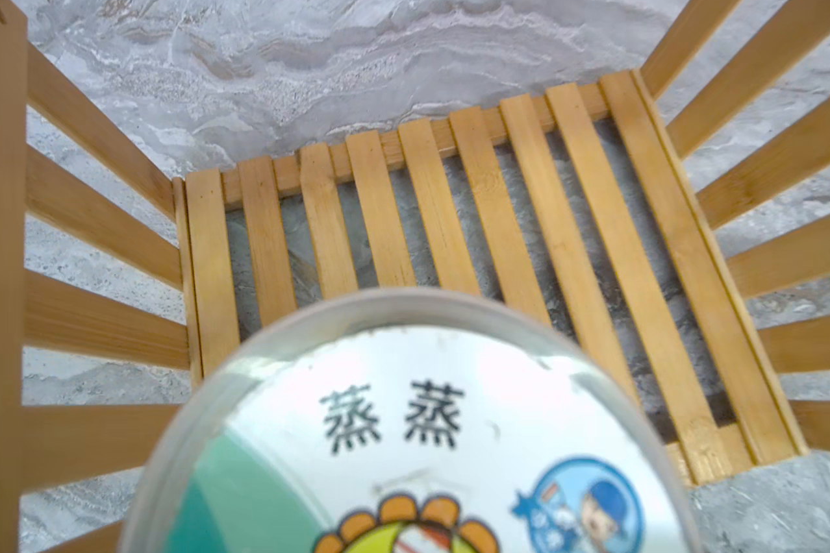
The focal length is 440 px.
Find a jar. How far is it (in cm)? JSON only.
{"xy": [416, 463], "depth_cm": 6.1}
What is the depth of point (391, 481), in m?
0.06
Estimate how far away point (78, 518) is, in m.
0.22
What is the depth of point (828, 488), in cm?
21.9
